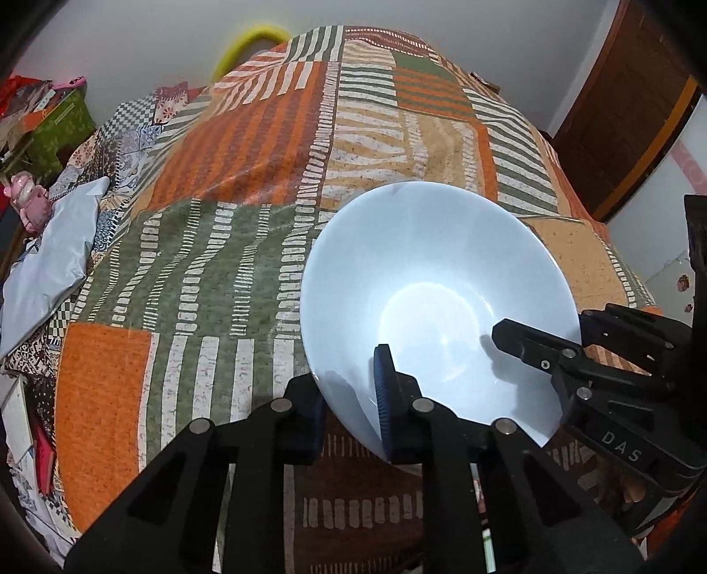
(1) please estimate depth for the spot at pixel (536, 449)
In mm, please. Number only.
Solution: 51
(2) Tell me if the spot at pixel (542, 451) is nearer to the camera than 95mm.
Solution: yes
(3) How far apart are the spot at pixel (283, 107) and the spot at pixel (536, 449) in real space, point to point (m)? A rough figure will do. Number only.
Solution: 0.34
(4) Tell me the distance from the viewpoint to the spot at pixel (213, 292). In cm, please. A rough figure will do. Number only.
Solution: 16
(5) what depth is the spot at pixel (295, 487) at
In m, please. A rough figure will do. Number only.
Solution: 0.11
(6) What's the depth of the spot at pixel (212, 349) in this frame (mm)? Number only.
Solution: 142
